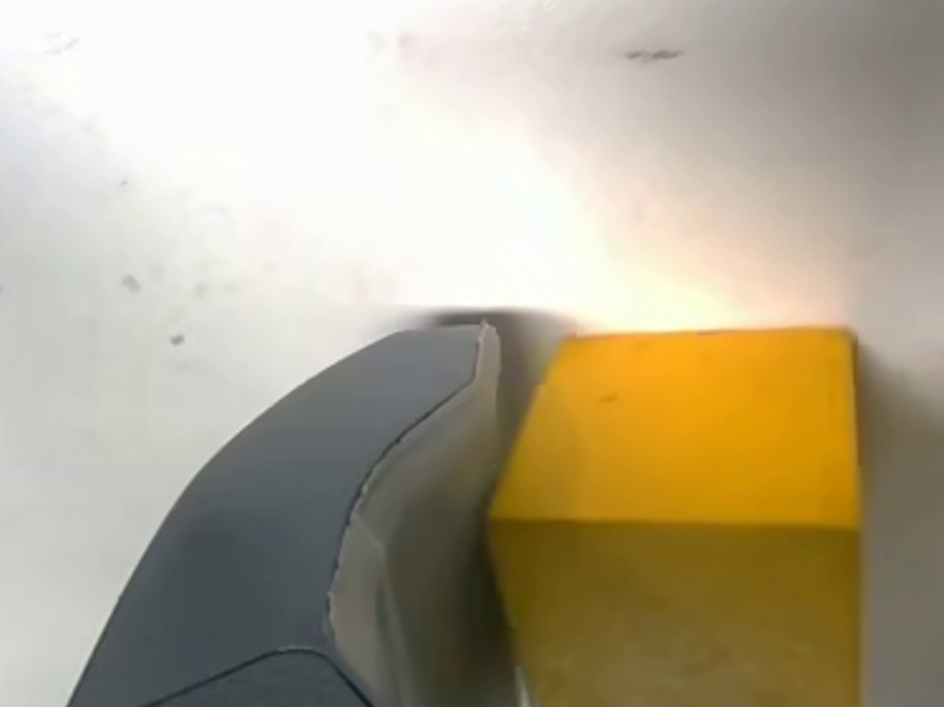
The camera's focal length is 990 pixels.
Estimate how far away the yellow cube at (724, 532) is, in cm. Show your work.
True size ~ 4.0 cm
Edges: (492, 532), (857, 532)
Size in the image = 857 - 492 = 365 px
Depth = focal length * true size / size in the image = 990 * 4.0 / 365 = 10.8 cm
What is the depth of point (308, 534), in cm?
8.6
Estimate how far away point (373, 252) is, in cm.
13.9
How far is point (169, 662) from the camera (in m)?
0.076
